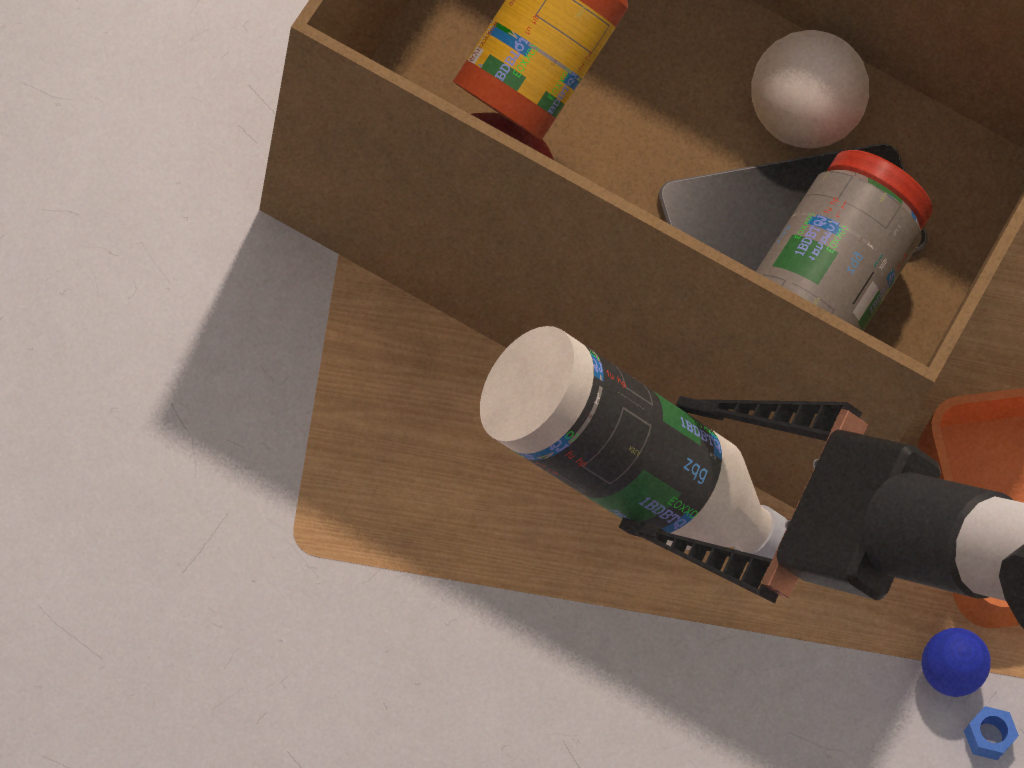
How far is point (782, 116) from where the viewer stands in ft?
7.399

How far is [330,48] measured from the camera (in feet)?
6.681

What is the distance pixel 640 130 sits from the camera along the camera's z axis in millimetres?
2293

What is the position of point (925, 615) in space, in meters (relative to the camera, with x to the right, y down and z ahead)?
(0.243, 0.136, 2.188)

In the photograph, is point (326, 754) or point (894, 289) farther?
point (894, 289)

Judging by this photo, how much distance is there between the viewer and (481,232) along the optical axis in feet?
6.957

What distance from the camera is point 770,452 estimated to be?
216.2cm

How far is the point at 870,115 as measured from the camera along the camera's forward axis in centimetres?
232.0

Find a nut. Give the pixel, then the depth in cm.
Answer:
(996, 720), 215.8 cm

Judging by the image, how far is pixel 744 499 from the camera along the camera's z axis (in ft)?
6.476

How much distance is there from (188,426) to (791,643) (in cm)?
37.3

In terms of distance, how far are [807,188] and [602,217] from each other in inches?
11.00

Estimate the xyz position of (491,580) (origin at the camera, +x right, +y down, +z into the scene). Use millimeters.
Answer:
(-12, 114, 2158)

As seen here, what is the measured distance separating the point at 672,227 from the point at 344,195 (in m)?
0.237

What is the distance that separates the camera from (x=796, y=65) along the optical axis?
2.248 m

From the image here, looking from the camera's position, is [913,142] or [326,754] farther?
[913,142]

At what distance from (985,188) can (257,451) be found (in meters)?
0.490

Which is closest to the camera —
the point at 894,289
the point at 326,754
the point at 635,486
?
the point at 635,486
